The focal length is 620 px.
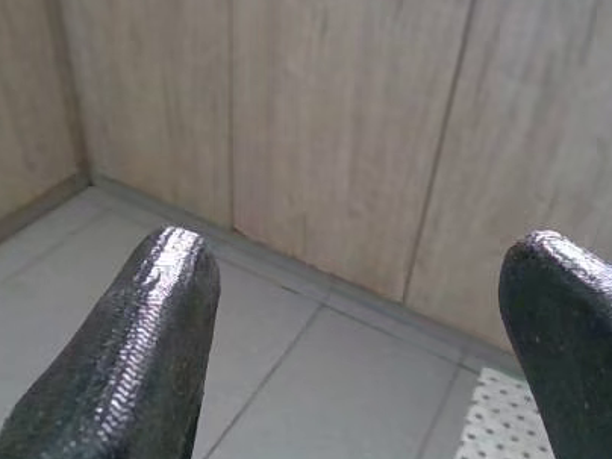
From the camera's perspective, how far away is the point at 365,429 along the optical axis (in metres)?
1.016

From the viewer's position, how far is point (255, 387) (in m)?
1.068

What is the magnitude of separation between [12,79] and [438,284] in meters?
0.910

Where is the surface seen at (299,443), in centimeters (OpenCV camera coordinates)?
(-1.1, 33.8, 99.1)

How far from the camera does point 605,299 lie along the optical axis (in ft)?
0.254

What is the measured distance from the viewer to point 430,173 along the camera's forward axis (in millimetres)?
991

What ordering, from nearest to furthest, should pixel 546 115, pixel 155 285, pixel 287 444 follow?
pixel 155 285, pixel 546 115, pixel 287 444

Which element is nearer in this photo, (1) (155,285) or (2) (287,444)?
(1) (155,285)

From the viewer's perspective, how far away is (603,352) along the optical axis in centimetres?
7.4

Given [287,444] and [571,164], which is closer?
[571,164]

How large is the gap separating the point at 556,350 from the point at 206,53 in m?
1.082

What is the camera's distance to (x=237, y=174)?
1.228 m

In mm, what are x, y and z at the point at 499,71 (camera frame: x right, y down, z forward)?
(267, -218, 842)

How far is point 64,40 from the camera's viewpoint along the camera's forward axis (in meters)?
1.267

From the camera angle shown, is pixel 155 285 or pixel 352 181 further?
pixel 352 181

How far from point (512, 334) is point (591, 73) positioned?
789 mm

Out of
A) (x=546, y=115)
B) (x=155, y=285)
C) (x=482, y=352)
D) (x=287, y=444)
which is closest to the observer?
(x=155, y=285)

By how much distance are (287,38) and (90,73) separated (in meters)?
0.520

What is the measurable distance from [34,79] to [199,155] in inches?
14.63

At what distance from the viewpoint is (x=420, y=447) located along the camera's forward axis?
995 millimetres

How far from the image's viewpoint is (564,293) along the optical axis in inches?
3.34

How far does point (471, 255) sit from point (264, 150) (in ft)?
1.381

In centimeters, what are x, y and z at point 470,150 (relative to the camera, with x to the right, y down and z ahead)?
(25.0, -12.0, 93.3)
